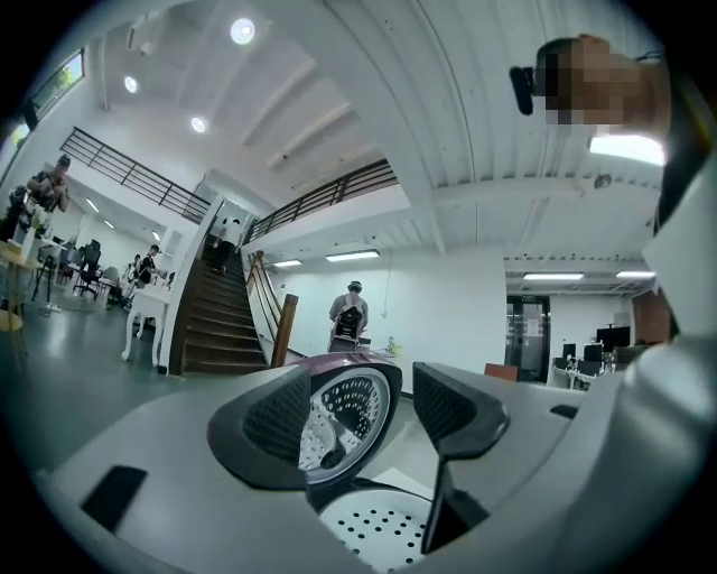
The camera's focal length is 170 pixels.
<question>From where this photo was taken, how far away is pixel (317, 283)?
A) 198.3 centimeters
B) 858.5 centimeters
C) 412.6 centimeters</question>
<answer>C) 412.6 centimeters</answer>
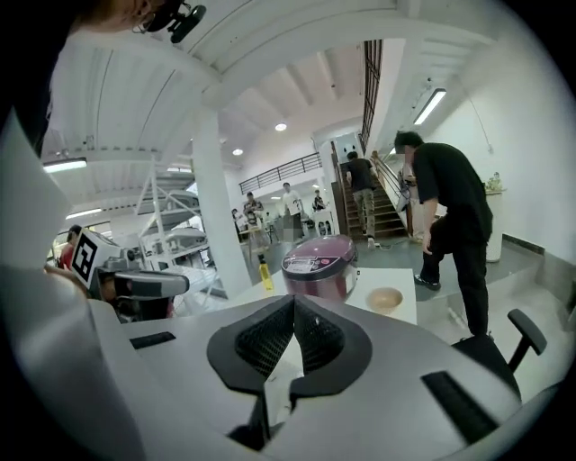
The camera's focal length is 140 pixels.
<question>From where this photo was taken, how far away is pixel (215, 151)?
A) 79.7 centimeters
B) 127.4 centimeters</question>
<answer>B) 127.4 centimeters</answer>
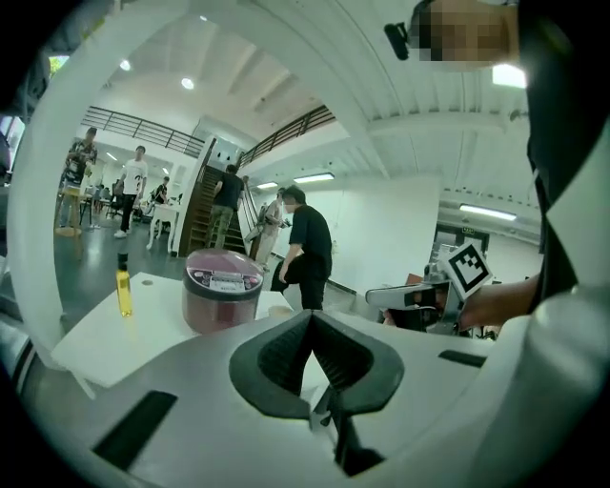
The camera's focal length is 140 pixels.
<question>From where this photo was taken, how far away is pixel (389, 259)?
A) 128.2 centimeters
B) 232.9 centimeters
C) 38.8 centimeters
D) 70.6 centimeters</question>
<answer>B) 232.9 centimeters</answer>
